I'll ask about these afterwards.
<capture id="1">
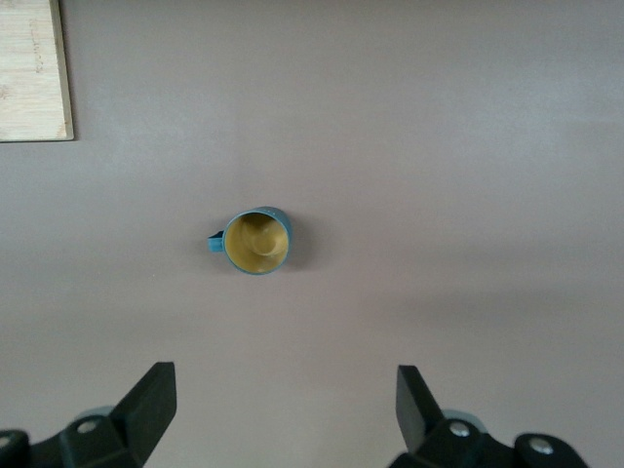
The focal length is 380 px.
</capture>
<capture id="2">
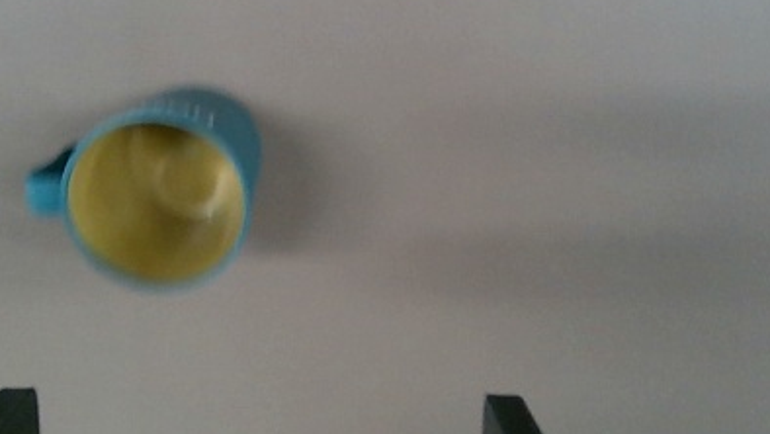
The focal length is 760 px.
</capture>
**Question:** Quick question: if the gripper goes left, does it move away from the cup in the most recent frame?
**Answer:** no

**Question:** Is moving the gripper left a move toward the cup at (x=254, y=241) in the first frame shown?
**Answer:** yes

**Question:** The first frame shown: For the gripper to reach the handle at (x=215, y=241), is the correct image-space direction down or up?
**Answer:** up

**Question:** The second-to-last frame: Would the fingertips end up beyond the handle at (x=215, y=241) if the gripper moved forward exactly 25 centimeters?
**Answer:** no

